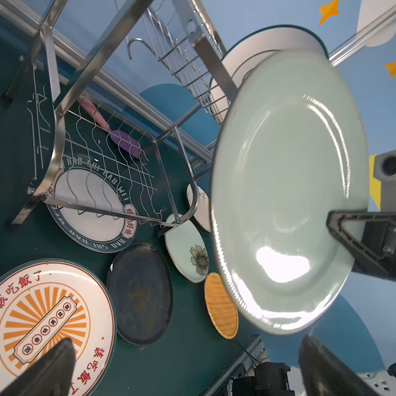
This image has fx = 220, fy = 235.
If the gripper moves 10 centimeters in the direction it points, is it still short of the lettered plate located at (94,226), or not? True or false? True
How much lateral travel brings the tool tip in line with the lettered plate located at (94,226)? The TCP must translate sideways to align with the lettered plate located at (94,226), by 168 millimeters to the left.
